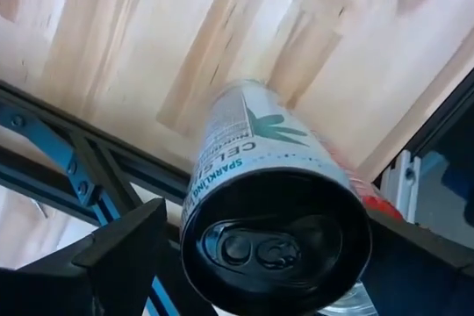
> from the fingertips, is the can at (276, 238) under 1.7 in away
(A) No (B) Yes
(B)
